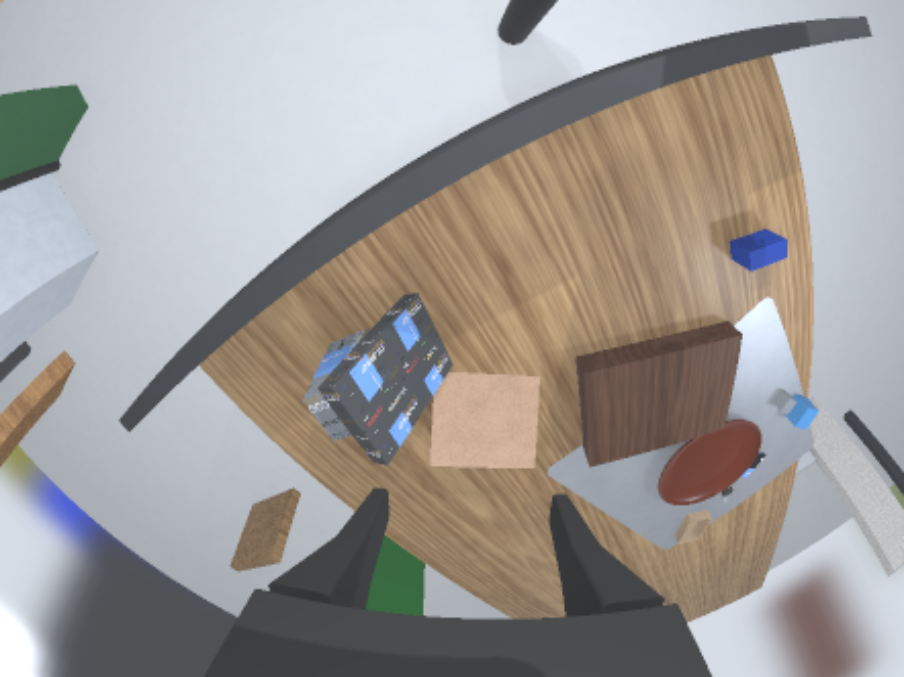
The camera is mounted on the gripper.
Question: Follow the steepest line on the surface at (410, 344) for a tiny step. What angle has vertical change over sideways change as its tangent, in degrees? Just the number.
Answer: 63

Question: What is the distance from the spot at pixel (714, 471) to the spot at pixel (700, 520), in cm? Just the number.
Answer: 18.8

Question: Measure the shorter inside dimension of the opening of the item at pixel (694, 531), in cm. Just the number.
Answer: 5.8

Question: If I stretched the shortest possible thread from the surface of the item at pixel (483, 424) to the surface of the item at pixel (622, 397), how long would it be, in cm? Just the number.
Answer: 4.9

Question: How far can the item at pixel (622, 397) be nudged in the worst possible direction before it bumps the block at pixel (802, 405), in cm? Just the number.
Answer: 18.7

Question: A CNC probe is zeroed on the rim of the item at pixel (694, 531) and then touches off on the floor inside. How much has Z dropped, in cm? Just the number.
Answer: 2.1

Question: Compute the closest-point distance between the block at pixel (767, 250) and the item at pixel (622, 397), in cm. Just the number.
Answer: 9.2

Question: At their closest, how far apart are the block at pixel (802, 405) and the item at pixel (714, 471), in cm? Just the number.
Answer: 6.6

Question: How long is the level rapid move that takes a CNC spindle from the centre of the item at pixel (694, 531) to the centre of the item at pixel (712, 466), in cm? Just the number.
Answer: 24.0

